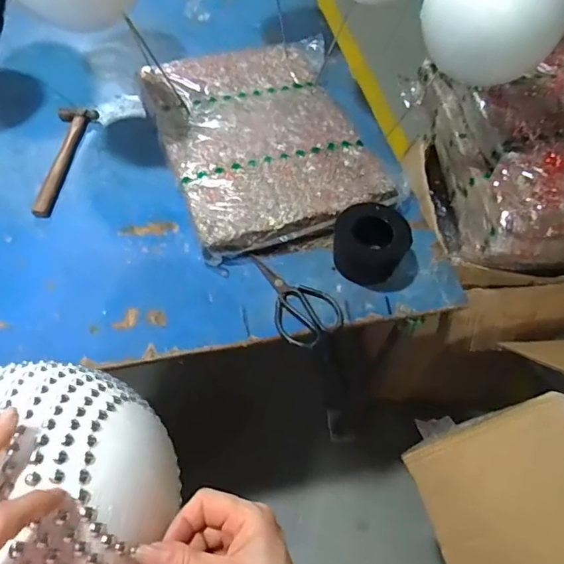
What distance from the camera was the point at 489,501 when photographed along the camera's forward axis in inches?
32.71

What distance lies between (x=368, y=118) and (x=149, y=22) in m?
0.633

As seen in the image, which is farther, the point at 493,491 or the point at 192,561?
the point at 493,491

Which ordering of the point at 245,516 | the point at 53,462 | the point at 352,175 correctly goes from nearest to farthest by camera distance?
the point at 53,462 < the point at 245,516 < the point at 352,175

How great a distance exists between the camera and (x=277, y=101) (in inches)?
38.13

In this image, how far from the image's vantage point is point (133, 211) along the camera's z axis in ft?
2.786

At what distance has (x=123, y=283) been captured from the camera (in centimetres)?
76.1

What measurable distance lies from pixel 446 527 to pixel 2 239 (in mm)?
945

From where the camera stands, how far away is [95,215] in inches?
32.94

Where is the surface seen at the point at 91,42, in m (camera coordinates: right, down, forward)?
(-0.474, -0.596, 1.200)

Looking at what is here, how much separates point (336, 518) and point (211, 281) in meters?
0.904

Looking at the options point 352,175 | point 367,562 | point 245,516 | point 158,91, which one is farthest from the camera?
point 367,562

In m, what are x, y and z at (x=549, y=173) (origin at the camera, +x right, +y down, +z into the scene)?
(0.436, -0.177, 0.788)

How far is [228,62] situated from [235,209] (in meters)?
0.445

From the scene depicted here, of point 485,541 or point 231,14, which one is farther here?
point 231,14

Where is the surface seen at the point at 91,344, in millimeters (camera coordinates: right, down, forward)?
(-274, 90, 696)

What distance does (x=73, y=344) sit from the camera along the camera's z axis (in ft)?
2.280

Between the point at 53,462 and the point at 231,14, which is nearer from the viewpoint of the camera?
the point at 53,462

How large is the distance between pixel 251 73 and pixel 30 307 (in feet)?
2.122

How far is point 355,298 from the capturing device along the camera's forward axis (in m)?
0.767

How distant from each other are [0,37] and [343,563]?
5.270 feet

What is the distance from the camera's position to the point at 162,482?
1.114ft

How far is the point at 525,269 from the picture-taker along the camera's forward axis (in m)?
0.876
